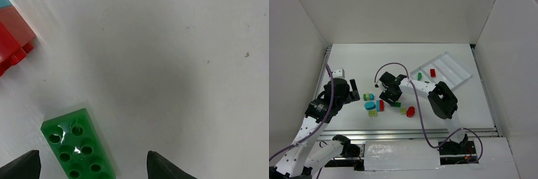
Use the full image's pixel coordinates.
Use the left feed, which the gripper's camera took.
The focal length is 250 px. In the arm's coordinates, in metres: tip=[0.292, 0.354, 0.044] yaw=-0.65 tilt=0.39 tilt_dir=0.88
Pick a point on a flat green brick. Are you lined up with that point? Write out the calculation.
Flat green brick: pixel (79, 152)
Where the gripper would land: (93, 143)
Error right in the picture: about -0.009 m
Error up in the picture: about -0.008 m
Picture right, in the arm's axes = (cos(yaw), sin(yaw)) = (cos(-0.65), sin(-0.65)) = (0.796, -0.605)
Picture up, in the arm's axes = (-sin(yaw), cos(yaw)) = (0.605, 0.796)
Move = error right * picture right + error up * picture up = -0.009 * (0.796, -0.605) + (-0.008) * (0.605, 0.796) = (-0.012, -0.001) m
New position = tip + move = (0.292, 0.354) + (-0.012, -0.001) = (0.280, 0.353) m
Length of the move = sqrt((-0.012)^2 + (-0.001)^2) = 0.012 m
Lined up (within 0.02 m)? 0.012 < 0.02, so yes
